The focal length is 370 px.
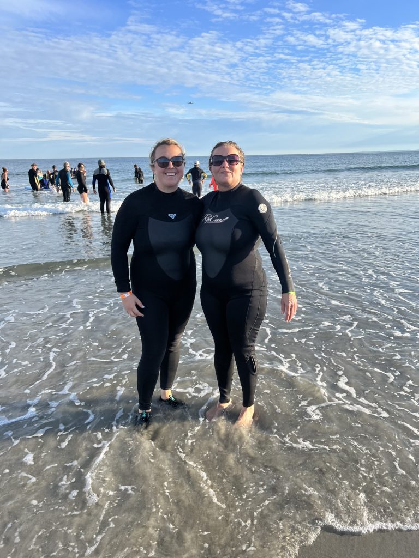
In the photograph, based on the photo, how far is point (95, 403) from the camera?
11.4 ft

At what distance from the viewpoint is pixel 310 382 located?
12.0 feet

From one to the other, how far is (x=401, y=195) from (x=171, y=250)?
21.3m

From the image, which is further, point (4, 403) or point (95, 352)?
point (95, 352)

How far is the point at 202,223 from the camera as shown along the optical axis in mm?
2869

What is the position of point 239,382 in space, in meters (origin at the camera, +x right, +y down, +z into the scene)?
(0.31, 1.08, 3.81)

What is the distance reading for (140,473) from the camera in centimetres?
260

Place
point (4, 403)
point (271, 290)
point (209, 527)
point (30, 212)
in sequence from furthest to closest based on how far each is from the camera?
point (30, 212), point (271, 290), point (4, 403), point (209, 527)

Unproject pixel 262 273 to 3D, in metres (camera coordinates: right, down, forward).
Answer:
(0.43, -0.05, 2.93)

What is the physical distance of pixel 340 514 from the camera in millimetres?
2262

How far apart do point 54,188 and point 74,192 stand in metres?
1.37

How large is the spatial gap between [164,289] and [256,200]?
991 millimetres

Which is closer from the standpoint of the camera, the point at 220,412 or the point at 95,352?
the point at 220,412

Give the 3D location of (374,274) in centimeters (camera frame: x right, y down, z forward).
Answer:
(310, -8, 688)

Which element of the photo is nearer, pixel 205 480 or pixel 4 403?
pixel 205 480

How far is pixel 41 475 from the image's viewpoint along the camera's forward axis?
2635 mm

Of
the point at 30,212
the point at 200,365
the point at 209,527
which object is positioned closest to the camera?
the point at 209,527

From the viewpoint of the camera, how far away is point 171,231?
2834 mm

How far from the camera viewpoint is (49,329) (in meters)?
5.03

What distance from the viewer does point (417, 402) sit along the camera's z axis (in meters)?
3.31

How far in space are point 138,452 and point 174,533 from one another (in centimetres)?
73

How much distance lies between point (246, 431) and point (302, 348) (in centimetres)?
162

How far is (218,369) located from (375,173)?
42.4 meters
